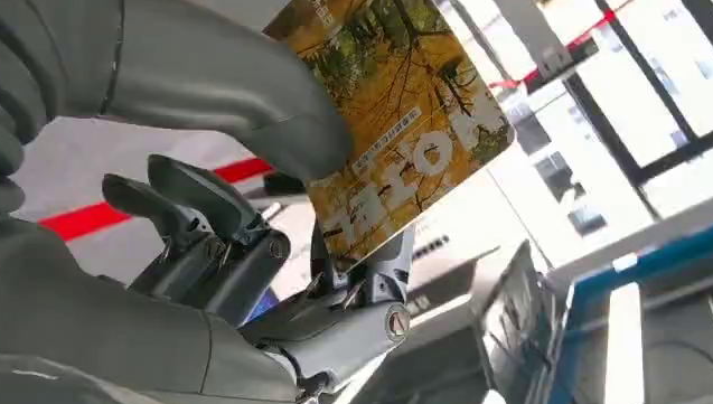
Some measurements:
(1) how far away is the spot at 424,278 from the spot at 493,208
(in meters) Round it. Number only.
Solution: 1.1
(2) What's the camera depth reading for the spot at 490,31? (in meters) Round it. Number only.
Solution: 4.0
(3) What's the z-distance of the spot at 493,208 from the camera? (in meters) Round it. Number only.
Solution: 5.2
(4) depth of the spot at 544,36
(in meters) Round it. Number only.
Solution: 3.2
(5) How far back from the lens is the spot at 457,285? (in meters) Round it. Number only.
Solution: 5.3
